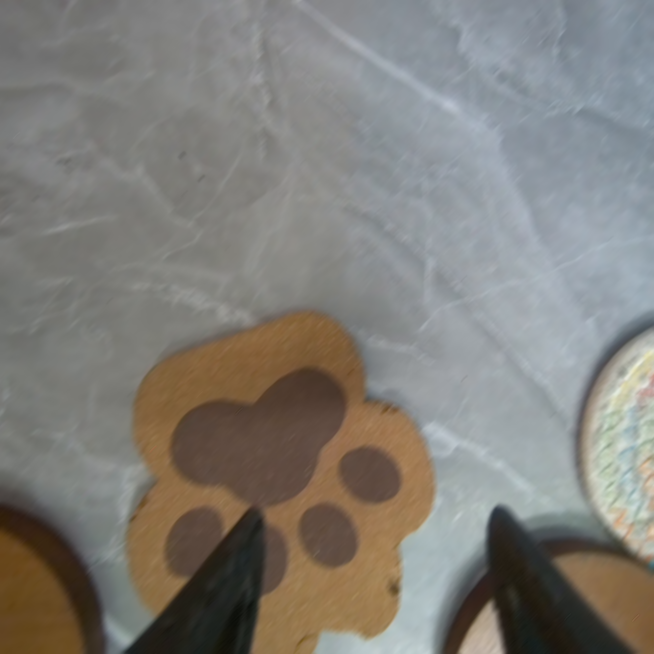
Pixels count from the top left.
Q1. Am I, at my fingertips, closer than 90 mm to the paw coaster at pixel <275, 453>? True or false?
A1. True.

